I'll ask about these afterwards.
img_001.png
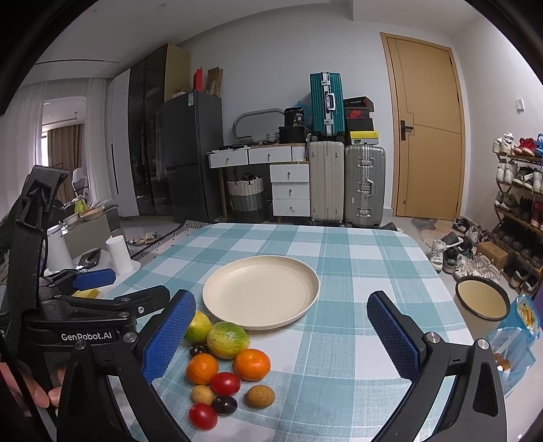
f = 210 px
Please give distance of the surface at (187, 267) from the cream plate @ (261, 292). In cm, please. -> My estimate is 21.8cm.
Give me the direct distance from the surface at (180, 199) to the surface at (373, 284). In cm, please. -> Approximately 230.2cm.
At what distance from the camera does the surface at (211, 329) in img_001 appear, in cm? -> Around 23.3cm.
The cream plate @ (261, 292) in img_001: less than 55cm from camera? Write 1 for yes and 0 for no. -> 1
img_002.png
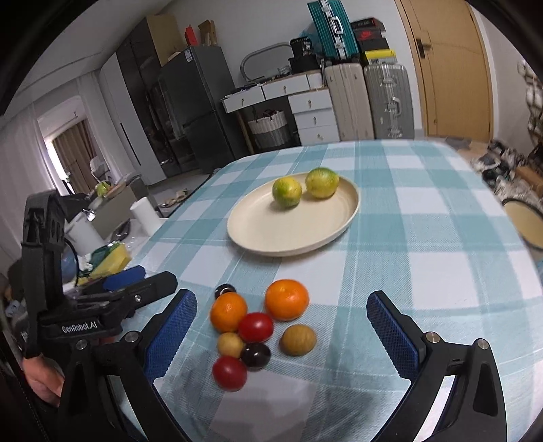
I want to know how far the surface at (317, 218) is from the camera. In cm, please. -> 29.7cm from the camera.
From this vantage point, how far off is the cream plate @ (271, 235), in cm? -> 29.6cm from the camera.
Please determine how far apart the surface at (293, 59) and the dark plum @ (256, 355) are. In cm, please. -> Approximately 191.2cm.
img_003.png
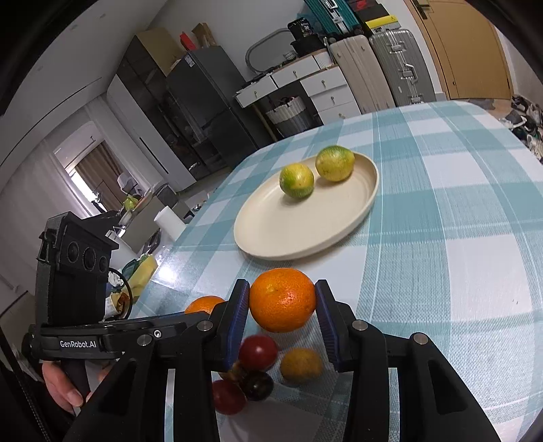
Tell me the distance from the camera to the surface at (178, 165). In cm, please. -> 276.2cm.
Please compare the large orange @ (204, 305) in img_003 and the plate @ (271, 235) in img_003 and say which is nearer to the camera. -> That's the large orange.
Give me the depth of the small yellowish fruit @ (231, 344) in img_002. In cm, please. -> Its depth is about 16.3cm.
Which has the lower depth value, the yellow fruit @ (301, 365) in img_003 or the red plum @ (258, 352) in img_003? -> the yellow fruit
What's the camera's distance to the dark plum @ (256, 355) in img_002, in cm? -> Roughly 14.9cm.
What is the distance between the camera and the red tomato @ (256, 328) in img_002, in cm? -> Estimated at 16.7cm.
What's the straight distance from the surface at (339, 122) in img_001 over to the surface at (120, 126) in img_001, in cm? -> Close to 295.8cm.
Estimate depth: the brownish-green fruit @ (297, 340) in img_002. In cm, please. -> Around 15.0cm.
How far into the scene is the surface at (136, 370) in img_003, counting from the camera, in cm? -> 4.4cm.
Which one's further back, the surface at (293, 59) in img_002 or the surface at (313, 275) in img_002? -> The surface at (293, 59) in img_002.
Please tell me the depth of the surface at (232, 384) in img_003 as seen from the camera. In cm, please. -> Roughly 12.8cm from the viewpoint.
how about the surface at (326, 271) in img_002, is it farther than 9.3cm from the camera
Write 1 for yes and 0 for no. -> 1
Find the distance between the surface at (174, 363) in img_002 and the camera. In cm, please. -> 17.7cm, roughly.
